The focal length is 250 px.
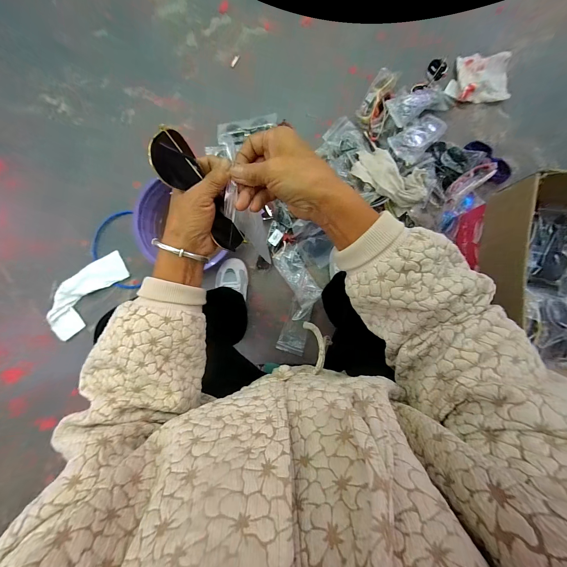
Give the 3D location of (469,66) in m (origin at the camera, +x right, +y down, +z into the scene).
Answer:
(0.542, -0.634, 0.716)

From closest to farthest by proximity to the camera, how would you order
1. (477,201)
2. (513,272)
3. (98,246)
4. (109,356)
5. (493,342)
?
(493,342) → (109,356) → (513,272) → (477,201) → (98,246)

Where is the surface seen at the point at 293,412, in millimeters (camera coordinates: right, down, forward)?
(8, 104, 198)

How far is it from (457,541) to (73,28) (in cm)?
153.6

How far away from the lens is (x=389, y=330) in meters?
0.24

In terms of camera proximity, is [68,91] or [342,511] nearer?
[342,511]

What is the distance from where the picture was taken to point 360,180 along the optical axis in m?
0.67

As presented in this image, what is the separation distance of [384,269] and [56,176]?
3.984 ft

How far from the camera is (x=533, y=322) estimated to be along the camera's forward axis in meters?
0.56

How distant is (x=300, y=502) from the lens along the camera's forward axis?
0.14 metres

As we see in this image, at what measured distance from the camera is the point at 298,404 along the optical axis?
0.20 meters

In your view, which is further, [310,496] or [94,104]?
[94,104]

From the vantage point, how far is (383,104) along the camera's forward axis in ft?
2.31

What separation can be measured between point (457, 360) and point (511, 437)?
2.40 inches

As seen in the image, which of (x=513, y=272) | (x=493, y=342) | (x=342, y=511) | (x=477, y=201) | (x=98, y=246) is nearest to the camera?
(x=342, y=511)

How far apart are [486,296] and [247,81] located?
0.90 metres

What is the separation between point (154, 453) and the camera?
0.20m

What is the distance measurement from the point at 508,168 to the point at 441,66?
348mm

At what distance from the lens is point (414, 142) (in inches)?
26.83

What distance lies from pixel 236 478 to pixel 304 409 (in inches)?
2.78

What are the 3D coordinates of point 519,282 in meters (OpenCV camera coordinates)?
(0.445, -0.002, 0.462)

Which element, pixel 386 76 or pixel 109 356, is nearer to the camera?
pixel 109 356

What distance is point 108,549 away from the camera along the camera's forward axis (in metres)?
0.14
